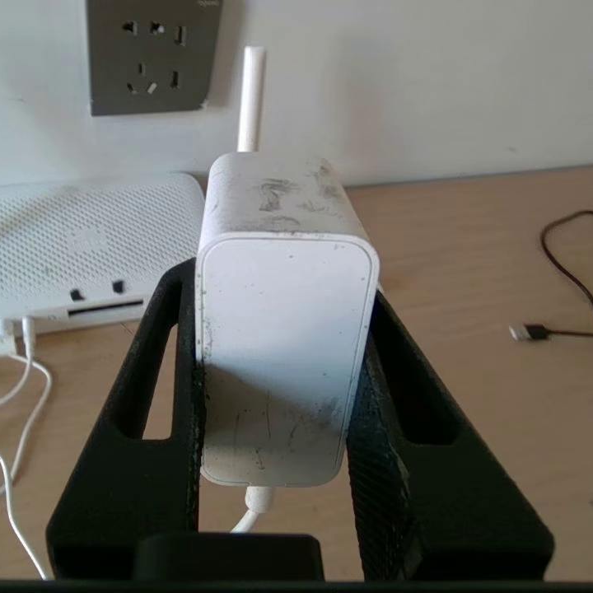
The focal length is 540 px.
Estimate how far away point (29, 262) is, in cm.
40.0
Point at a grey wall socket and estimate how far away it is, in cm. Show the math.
Location: (154, 54)
Opposite edges: (87, 58), (214, 58)
Span in the image = 214 - 87 = 127 px
Actual span ≈ 8.8 cm
Depth = focal length × actual span / span in the image = 540 × 8.8 / 127 = 37.4 cm
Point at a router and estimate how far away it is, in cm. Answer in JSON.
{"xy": [71, 240], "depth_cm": 41.5}
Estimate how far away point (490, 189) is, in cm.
58.2
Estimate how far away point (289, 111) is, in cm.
44.8
